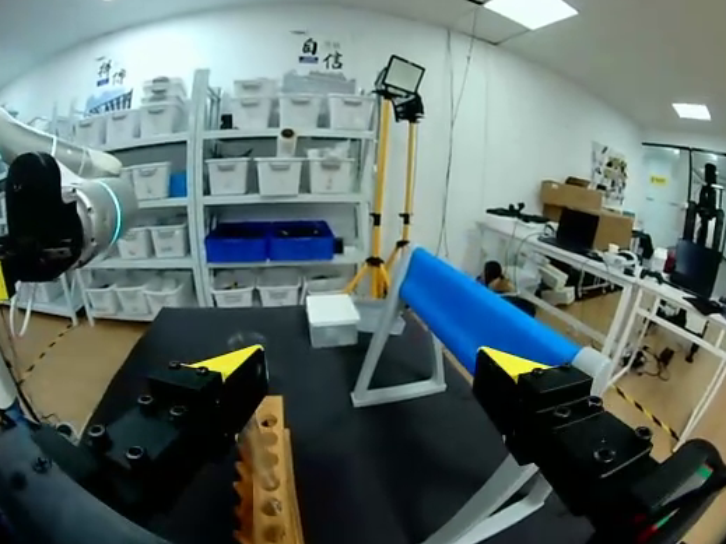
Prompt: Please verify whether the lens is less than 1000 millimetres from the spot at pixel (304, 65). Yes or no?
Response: No.

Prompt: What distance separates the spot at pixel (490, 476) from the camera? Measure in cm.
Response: 29.9

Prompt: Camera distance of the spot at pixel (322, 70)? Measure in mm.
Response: 1968

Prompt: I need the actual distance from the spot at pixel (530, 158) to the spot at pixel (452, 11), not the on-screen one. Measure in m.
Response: 1.768

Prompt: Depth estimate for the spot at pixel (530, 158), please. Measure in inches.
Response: 105.5

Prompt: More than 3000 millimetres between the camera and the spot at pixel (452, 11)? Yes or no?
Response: No.

